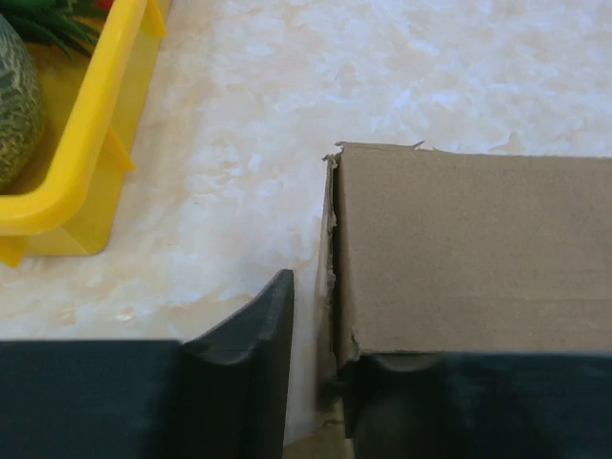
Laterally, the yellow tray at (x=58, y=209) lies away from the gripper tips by 0.098 m left.
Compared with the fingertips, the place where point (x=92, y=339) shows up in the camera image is lower.
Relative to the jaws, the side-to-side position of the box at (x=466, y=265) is 0.037 m right.
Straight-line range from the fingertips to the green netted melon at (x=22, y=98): 0.159 m.
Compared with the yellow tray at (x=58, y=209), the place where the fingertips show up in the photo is lower.
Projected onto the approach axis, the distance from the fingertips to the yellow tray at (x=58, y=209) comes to 0.015 m.
